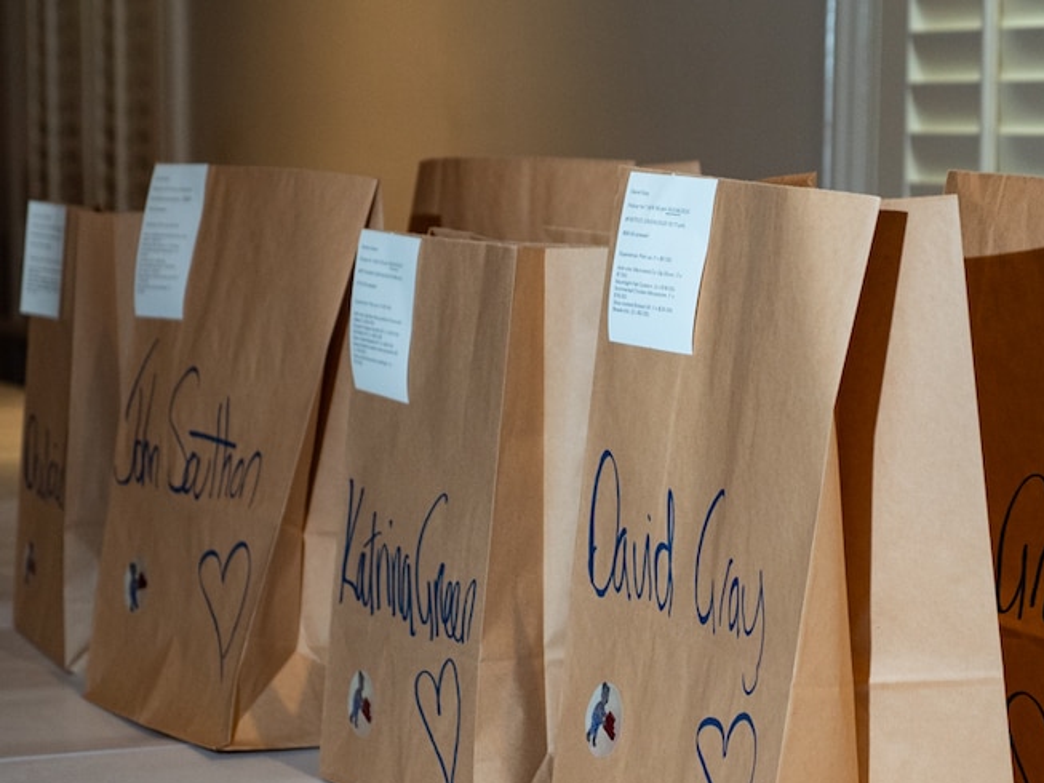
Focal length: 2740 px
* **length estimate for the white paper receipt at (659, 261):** 7.7 centimeters
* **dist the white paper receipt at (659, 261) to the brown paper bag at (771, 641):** 18.9 centimeters
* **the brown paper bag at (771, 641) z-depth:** 114.5 centimeters
